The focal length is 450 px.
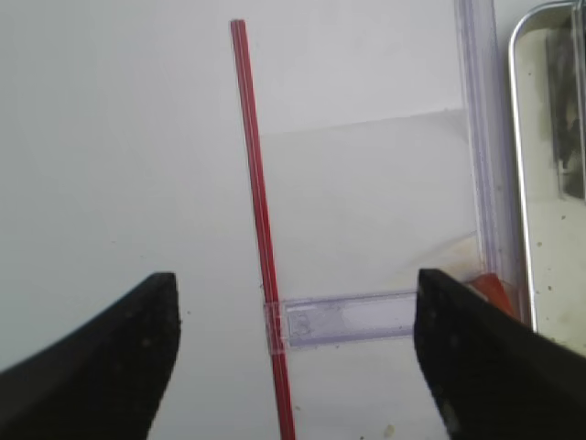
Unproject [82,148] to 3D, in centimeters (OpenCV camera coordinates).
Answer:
(-16.2, -3.8, 34.7)

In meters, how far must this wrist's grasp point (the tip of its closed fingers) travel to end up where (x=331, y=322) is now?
0.24

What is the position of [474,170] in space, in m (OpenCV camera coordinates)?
(0.132, -0.021, 0.330)

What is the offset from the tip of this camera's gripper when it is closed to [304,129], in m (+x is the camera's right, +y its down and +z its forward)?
(0.007, -0.079, 0.214)

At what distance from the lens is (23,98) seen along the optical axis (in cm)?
34.7

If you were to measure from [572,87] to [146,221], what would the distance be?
31.3cm

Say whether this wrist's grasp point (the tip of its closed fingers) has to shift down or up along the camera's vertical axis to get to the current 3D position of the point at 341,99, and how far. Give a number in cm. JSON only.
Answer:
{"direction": "up", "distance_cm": 10.1}

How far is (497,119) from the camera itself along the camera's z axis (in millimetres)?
325

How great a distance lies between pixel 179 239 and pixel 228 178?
0.201 feet

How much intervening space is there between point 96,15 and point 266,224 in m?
0.20

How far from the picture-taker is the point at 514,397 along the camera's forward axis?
7.2 centimetres

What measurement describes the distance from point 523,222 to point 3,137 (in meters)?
0.40

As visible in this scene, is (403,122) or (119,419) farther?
(403,122)

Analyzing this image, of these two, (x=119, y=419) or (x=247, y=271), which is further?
(x=247, y=271)

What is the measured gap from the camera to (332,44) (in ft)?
1.08

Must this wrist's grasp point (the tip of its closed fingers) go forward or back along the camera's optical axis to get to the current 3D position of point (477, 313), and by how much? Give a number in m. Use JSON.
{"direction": "back", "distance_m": 0.030}

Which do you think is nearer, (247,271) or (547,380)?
(547,380)

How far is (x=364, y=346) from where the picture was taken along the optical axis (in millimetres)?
345

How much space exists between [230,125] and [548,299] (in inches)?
10.53

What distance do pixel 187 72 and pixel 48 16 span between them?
0.372ft

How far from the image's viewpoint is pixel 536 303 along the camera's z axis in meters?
0.33

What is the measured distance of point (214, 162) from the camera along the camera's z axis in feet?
1.12

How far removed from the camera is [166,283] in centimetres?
11.0

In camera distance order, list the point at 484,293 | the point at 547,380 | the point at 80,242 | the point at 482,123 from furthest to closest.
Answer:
the point at 80,242, the point at 482,123, the point at 484,293, the point at 547,380

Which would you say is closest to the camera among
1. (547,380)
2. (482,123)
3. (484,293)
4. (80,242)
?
(547,380)

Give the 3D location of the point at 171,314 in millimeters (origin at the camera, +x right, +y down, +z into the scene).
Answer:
(-31, 30, 115)

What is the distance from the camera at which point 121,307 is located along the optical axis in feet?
0.31
